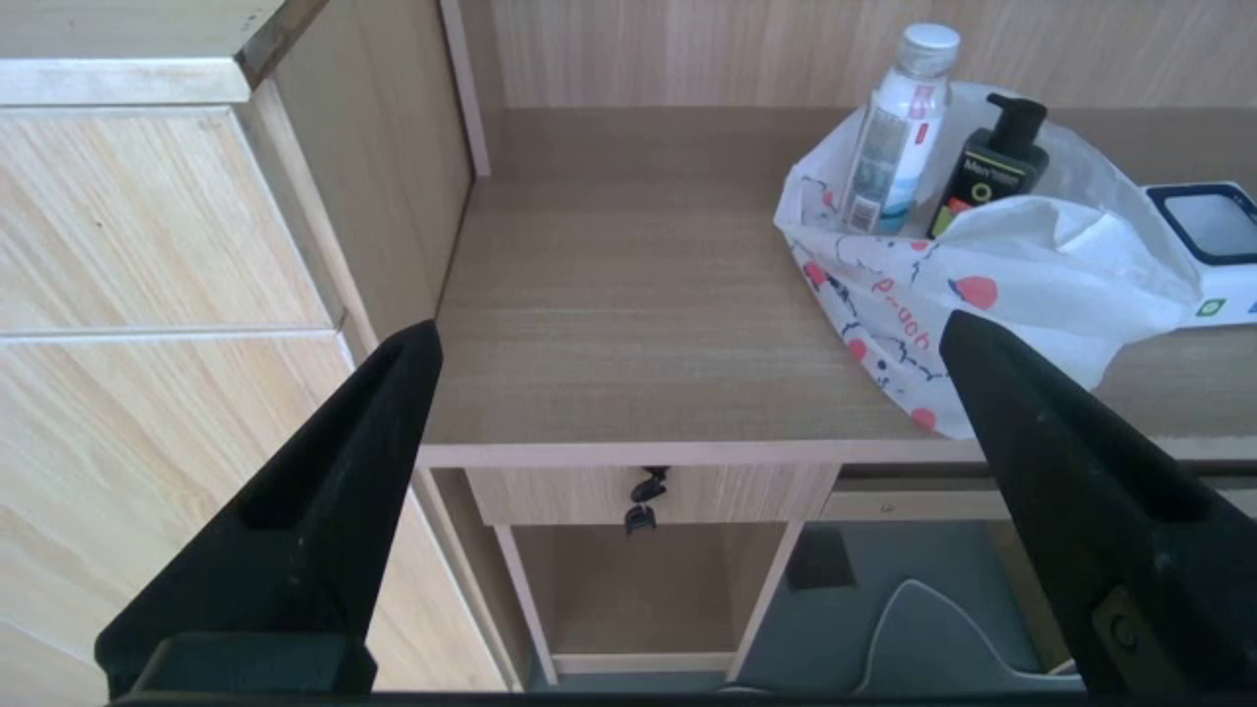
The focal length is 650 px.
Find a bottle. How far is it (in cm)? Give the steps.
Location: (910, 99)
Opposite edges: (864, 118), (935, 140)
Apparent size = √((935 − 864)² + (140 − 118)²) = 74 px
Physical size ≈ 5.1 cm
Depth = focal length × physical size ÷ apparent size = 650 × 5.1 ÷ 74 = 44.8 cm
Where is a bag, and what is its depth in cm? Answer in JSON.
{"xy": [1057, 262], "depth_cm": 39.6}
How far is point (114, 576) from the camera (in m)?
0.575
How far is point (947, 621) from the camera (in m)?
1.027
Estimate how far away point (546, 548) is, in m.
0.830
